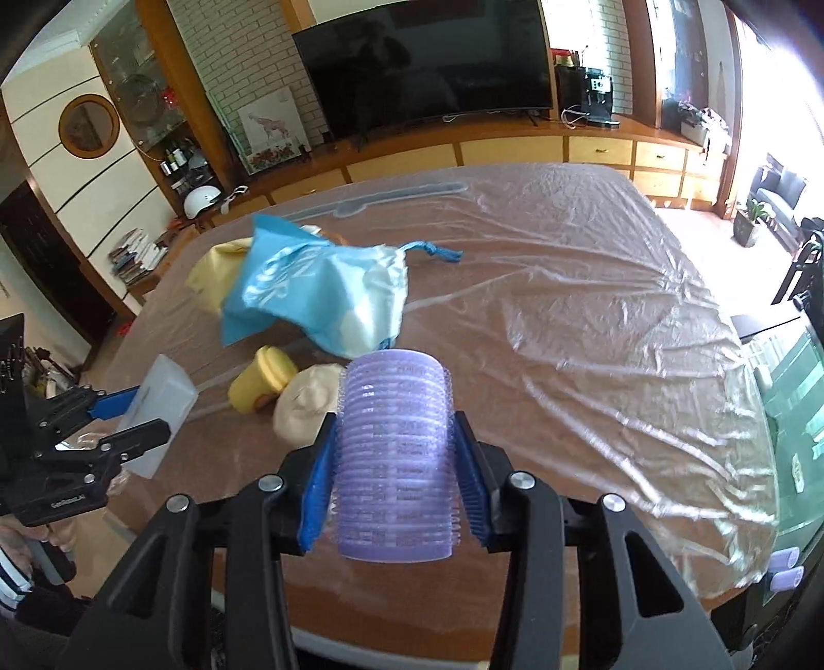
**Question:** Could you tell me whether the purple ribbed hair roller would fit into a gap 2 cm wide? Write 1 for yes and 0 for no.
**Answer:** 0

